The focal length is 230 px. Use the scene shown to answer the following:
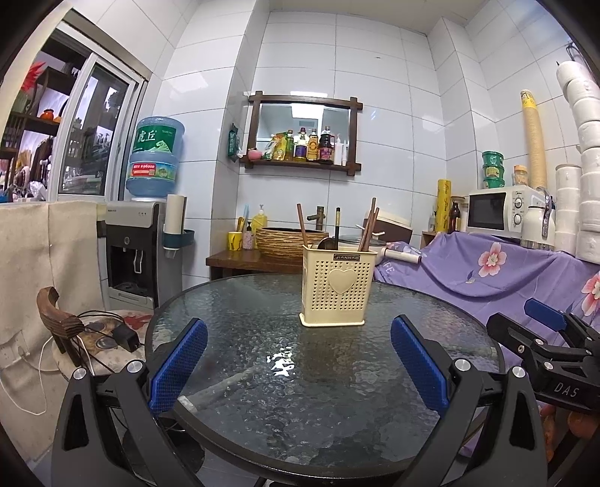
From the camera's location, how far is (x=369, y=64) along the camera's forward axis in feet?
4.174

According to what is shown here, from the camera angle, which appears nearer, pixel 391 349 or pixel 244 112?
pixel 391 349

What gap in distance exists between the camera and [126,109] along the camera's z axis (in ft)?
2.548

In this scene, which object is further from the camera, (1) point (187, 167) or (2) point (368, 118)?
(2) point (368, 118)

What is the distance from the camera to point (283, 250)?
1.061 m

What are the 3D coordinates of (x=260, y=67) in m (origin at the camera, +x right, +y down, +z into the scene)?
(-0.292, -1.384, 1.299)

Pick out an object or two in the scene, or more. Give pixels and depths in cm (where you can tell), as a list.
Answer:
- chair [94, 337]
- round glass table [263, 393]
- woven basin [289, 240]: 104.1 cm
- dark ladle [329, 242]: 46.6 cm
- cream perforated utensil holder [338, 286]: 43.0 cm
- water dispenser [135, 244]

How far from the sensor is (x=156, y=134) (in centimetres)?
77.9

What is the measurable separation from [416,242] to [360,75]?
1.307 metres

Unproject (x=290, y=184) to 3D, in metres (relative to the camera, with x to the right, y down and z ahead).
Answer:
(-0.062, -0.434, 1.428)

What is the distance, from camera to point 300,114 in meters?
1.364

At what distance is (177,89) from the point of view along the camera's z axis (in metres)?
0.958

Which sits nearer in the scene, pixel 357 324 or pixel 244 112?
pixel 357 324

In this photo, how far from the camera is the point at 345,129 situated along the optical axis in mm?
1376

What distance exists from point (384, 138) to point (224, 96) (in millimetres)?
1057

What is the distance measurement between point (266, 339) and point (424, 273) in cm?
83.0

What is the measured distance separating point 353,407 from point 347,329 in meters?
0.218

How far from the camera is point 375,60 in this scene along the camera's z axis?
126.3cm
